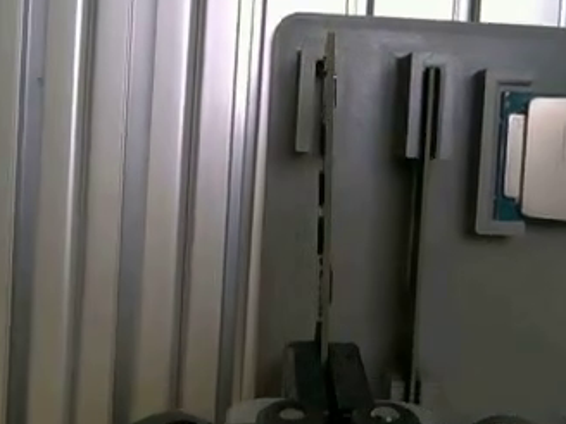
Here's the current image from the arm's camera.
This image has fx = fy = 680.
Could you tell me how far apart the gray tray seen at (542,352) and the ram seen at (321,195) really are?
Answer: 0.100 metres
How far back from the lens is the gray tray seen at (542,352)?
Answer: 0.253 metres
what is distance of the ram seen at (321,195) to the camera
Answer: 0.242 metres
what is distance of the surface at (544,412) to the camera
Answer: 0.255 metres
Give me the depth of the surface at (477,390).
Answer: 0.253 metres
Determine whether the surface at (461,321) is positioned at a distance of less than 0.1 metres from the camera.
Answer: no
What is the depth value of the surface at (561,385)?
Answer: 0.255 metres
